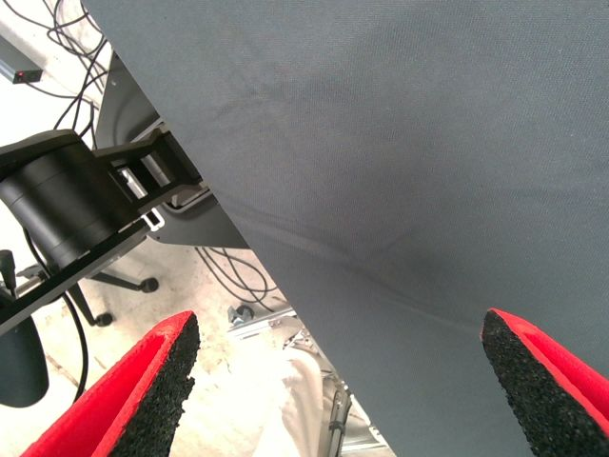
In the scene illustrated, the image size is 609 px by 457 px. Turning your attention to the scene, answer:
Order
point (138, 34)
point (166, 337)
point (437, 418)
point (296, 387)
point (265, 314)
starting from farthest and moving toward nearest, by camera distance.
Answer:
1. point (265, 314)
2. point (296, 387)
3. point (437, 418)
4. point (138, 34)
5. point (166, 337)

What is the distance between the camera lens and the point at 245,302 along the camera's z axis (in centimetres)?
146.1

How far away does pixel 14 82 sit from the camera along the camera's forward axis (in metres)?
1.21

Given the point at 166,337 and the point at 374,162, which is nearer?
the point at 166,337

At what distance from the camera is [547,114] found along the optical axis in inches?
6.83

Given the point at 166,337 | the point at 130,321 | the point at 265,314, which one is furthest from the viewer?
the point at 130,321

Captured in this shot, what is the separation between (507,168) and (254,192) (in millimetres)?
142

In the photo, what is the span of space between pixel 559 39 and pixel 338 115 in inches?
4.09

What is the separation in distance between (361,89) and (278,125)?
0.162 ft

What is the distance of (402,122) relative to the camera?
19.1cm

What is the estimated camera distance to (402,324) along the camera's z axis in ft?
0.81

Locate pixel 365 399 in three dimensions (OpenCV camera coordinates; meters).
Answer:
(0.045, 0.127, 0.283)

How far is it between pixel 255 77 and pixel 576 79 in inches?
6.08

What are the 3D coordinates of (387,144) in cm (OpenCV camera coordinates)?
(4.3, -4.9, 19.7)

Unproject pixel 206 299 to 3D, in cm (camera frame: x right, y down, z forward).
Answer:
(-41.7, 26.6, 151.3)

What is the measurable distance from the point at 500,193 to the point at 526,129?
1.36 inches

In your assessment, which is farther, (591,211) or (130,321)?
(130,321)

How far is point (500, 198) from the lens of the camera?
0.20 metres

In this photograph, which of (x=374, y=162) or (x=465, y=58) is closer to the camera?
(x=465, y=58)

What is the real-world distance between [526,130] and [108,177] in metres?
0.49

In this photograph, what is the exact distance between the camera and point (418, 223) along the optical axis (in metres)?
0.21

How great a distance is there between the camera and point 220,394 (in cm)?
176.0

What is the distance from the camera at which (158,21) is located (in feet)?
0.64
